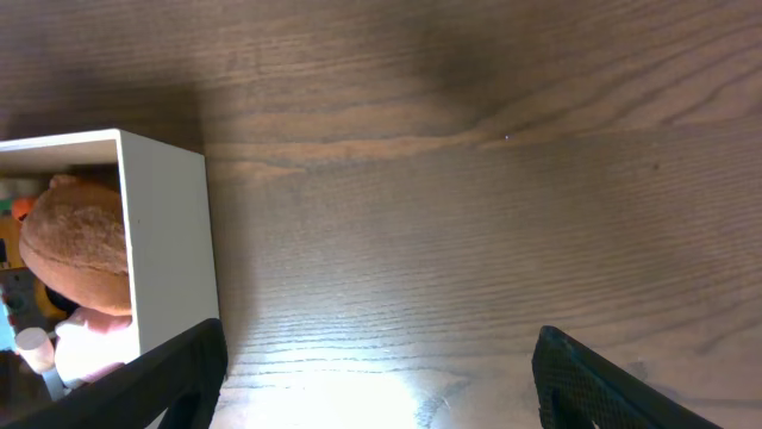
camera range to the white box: 10 inches
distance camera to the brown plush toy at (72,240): 9 inches
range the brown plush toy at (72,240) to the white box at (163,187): 2 inches
